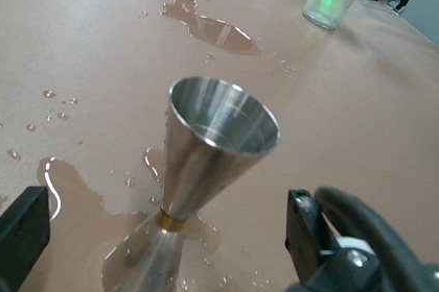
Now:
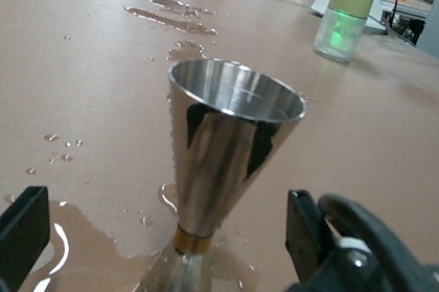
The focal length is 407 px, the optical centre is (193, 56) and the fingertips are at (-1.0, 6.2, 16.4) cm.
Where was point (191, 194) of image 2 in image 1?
[175, 191]
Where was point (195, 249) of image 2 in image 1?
[173, 228]
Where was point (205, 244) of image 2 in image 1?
[181, 225]
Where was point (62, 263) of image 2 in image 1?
[55, 216]
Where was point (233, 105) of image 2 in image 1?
[221, 121]
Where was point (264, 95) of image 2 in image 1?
[250, 115]
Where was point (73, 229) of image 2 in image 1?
[67, 186]
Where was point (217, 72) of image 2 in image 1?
[212, 88]
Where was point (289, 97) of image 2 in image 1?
[269, 123]
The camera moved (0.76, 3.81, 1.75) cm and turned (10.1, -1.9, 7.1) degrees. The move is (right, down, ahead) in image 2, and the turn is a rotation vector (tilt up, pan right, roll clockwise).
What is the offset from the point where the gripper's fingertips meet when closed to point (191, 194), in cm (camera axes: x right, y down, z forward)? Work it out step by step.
In image 1: (175, 191)
Lens distortion: small
With the camera's turn undone = (175, 191) rotated by (-10.1, 1.9, -7.1) degrees = (210, 277)
Disparity in y = 277 - 194 = 83 px
Pixels from centre = 277 - 56 = 221 px
Depth = (focal length * move down - pixels from centre * move ahead) / disparity = (407 * 3.81 - 221 * 1.75) / 83 = (1550.67 - 386.75) / 83 = 1163.92 / 83 = 14.0 cm
Right of the camera = (x - centre x) * depth / focal length = (191 - 193) * 14.0 / 407 = -0.1 cm
Down from the camera = (y - centre y) * depth / focal length = (194 - 56) * 14.0 / 407 = 4.7 cm
From the fingertips = (right, down, depth) - fingertips = (-0.1, 4.7, 14.0) - (-1.0, 6.2, 16.4) = (0.9, -1.5, -2.4) cm
If I closed now, would that point be between the fingertips? maybe
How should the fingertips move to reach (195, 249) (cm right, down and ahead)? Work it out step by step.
In image 1: (173, 228)
Lens distortion: small
With the camera's turn undone = (173, 228) rotated by (-10.1, 1.9, -7.1) degrees = (213, 321)
Disparity in y = 321 - 249 = 72 px
Pixels from centre = 321 - 56 = 265 px
Depth = (focal length * move down - pixels from centre * move ahead) / disparity = (407 * 3.81 - 265 * 1.75) / 72 = (1550.67 - 463.75) / 72 = 1086.92 / 72 = 15.1 cm
Right of the camera = (x - centre x) * depth / focal length = (195 - 193) * 15.1 / 407 = 0.1 cm
Down from the camera = (y - centre y) * depth / focal length = (249 - 56) * 15.1 / 407 = 7.2 cm
From the fingertips = (right, down, depth) - fingertips = (0.1, 7.2, 15.1) - (-1.0, 6.2, 16.4) = (1.1, 1.0, -1.3) cm
If I closed now, would that point be between the fingertips? yes
